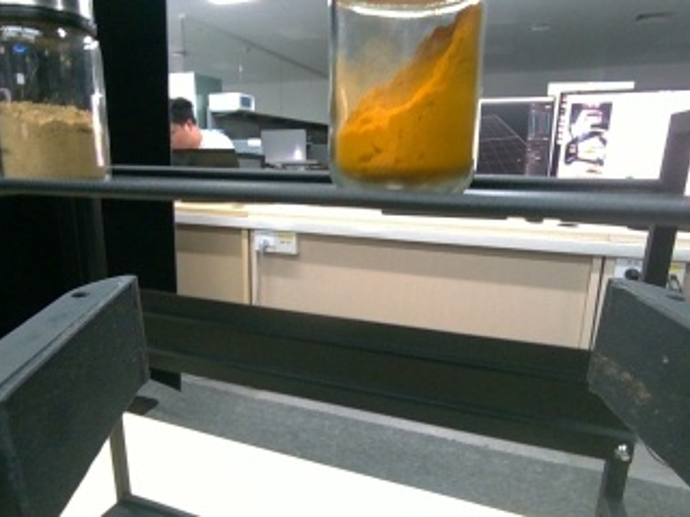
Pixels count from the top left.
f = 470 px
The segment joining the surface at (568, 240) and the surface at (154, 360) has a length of 126 cm.
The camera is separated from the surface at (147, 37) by 122 cm.
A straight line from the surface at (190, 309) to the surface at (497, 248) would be 121 cm long.
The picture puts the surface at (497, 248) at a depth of 139 cm.
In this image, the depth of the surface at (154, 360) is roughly 32 cm.
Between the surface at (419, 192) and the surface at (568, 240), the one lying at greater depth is the surface at (568, 240).
